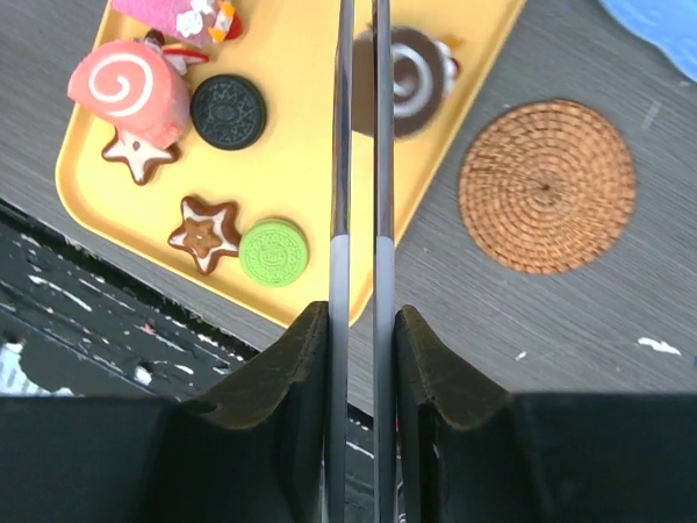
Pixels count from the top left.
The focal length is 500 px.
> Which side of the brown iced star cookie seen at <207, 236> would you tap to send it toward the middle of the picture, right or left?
left
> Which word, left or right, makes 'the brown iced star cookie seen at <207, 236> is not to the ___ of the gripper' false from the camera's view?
left
